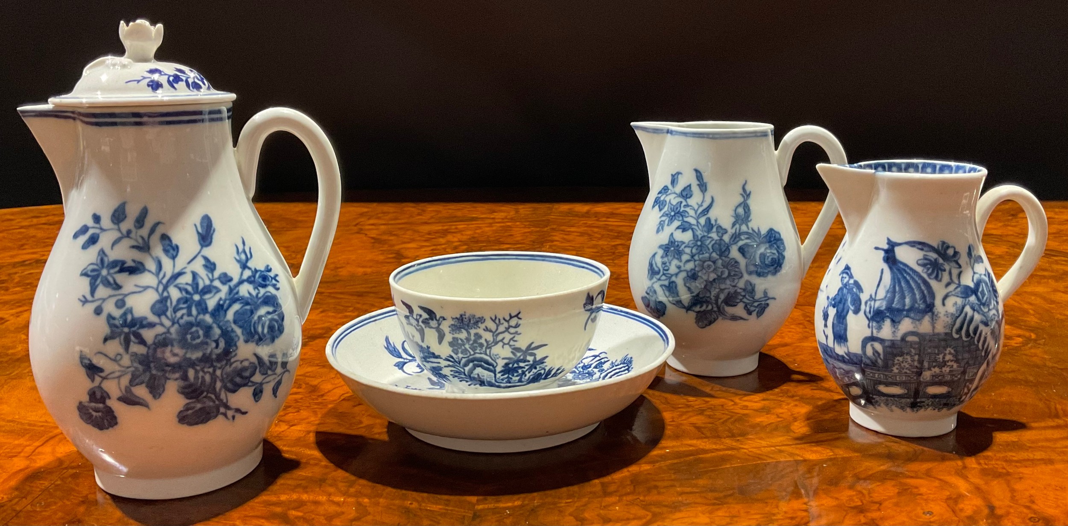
**Which spans more at its longest, the blue and white coffee pot or the coffee pot lid?**
blue and white coffee pot

**length the porcelain teacup please
(in cm) Round it. Digits only.**
9

**The coffee pot lid is how far from the camera in cm? Round it. Digits only.**
53

